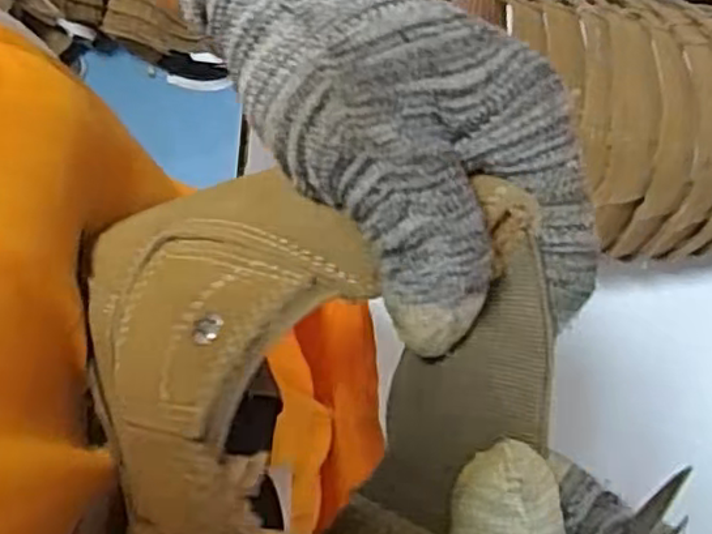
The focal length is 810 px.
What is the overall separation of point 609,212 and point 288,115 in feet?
1.183

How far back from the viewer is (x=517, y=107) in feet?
0.607

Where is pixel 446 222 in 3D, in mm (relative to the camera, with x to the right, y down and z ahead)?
(19, -10, 173)

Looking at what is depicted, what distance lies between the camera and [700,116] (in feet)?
1.534

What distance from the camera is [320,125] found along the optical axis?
17.5cm

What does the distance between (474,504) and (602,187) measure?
0.336 meters

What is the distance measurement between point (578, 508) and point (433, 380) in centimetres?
4.3

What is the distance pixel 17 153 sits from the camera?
22.8 centimetres

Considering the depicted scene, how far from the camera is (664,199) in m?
0.489

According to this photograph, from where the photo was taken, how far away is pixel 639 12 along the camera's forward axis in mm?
473

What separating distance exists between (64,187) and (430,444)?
0.437 feet

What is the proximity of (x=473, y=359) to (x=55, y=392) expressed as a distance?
0.122m

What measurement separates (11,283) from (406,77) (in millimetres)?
125

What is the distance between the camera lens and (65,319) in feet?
0.807

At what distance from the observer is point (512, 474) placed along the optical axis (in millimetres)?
181

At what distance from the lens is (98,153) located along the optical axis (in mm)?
266

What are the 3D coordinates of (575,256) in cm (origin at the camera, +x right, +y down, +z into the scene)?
(5.1, -0.4, 19.4)

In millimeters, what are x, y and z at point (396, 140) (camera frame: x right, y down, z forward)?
(9, -28, 173)
